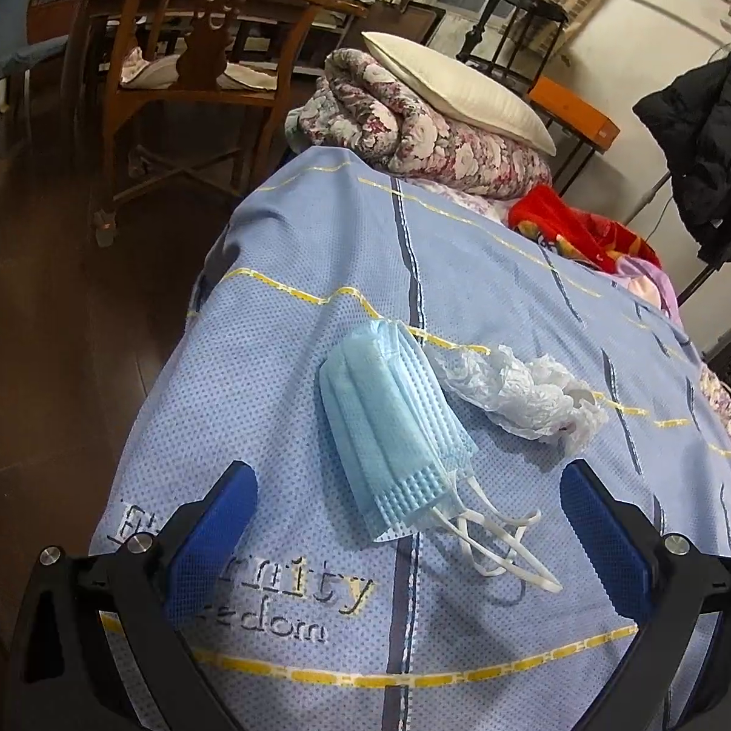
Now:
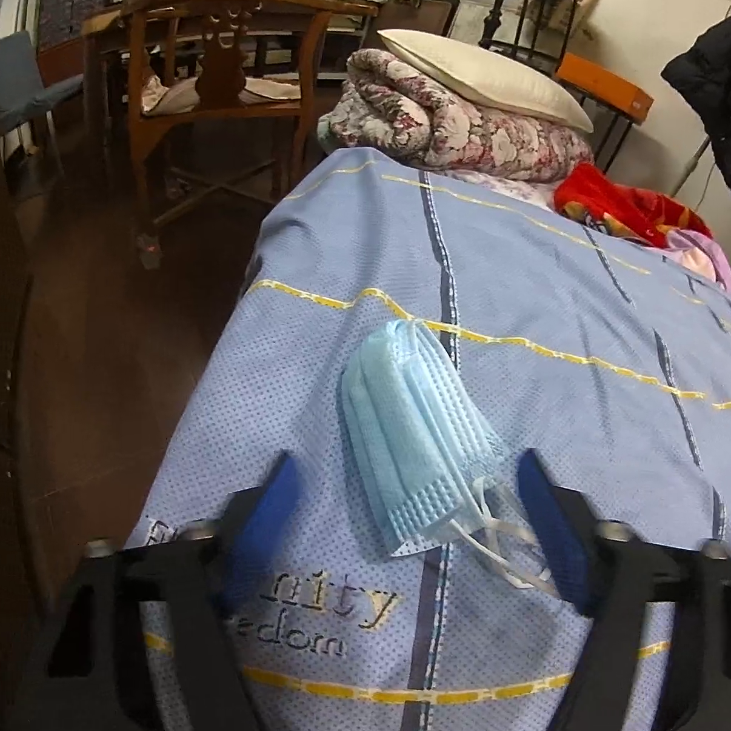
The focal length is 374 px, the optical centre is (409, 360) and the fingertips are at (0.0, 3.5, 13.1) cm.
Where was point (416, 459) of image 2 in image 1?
[405, 449]
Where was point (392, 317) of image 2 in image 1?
[367, 317]
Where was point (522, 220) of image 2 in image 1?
[486, 236]
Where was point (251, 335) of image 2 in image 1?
[229, 322]
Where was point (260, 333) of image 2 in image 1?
[239, 320]
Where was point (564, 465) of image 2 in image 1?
[519, 466]
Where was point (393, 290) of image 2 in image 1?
[367, 290]
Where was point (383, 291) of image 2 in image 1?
[359, 291]
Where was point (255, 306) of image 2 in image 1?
[233, 293]
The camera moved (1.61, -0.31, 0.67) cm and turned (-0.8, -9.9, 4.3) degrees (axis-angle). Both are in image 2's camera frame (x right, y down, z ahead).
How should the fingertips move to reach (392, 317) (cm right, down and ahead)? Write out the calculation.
In image 1: (367, 317)
Lens distortion: small
Corrected for the turn = (367, 317) rotated by (0.8, 9.9, -4.3) degrees = (428, 313)
Shift in x = 428 - 392 = 36 px
Pixels from centre = 428 - 409 = 19 px
Depth = (focal length * move right - pixels from centre * move ahead) / shift = (374 * 1.61 - 19 * 0.67) / 36 = (602.14 - 12.73) / 36 = 589.41 / 36 = 16.4 cm
Right of the camera = (x - centre x) * depth / focal length = (392 - 409) * 16.4 / 374 = -0.7 cm
Down from the camera = (y - centre y) * depth / focal length = (317 - 360) * 16.4 / 374 = -1.9 cm
Offset = (right, down, depth) - fingertips = (-0.7, -1.9, 16.4) - (0.0, 3.5, 13.1) = (-0.7, -5.4, 3.3) cm
Would closing now pinch that exact spot? no
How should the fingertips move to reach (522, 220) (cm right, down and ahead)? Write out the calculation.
In image 1: (486, 236)
Lens distortion: too large to triangulate
Depth by eye ~ 27.9 cm
Right of the camera ~ 9.2 cm
Down from the camera ~ -11.3 cm
Offset = (right, down, depth) - fingertips = (9.2, -11.3, 27.9) - (0.0, 3.5, 13.1) = (9.2, -14.8, 14.8) cm
Would closing now pinch that exact spot? no
